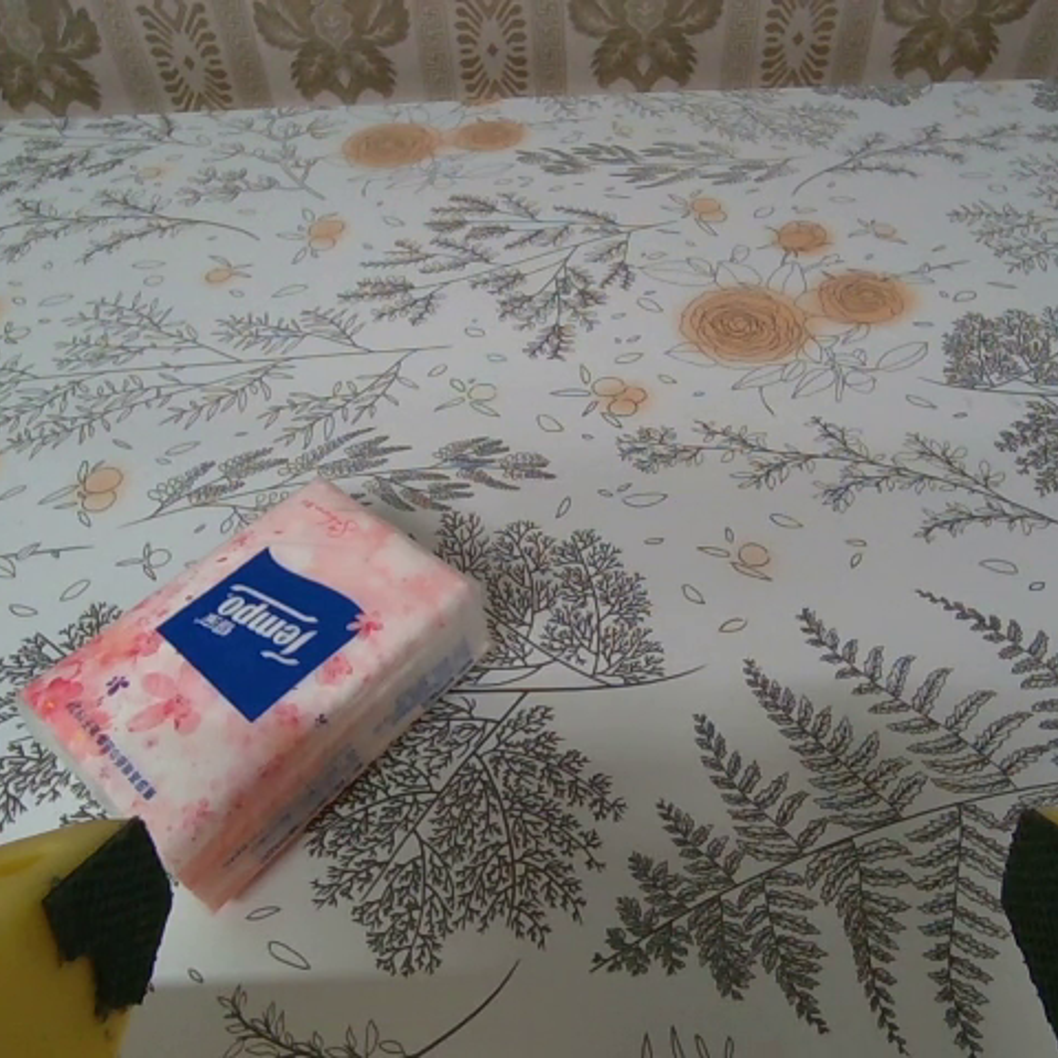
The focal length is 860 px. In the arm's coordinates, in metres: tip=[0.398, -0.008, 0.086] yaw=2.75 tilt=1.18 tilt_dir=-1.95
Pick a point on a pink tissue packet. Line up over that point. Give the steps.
Pink tissue packet: pixel (250, 688)
Going straight down, the gripper lands at: (599, 1019)
Gap right in the picture ~ -0.062 m
Gap up in the picture ~ 0.049 m
Picture right, in the arm's axes = (cos(yaw), sin(yaw)) = (cos(2.75), sin(2.75)) = (-0.924, 0.382)
Picture up, in the arm's axes = (-sin(yaw), cos(yaw)) = (-0.382, -0.924)
Move = gap right * picture right + gap up * picture up = -0.062 * (-0.924, 0.382) + 0.049 * (-0.382, -0.924) = (0.039, -0.069) m
Target = tip + move = (0.398, -0.008) + (0.039, -0.069) = (0.437, -0.077) m
Distance to move = sqrt(0.039**2 + (-0.069)**2) = 0.079 m
Lined up before the move (within 0.02 m)? 0.079 >= 0.02, so no
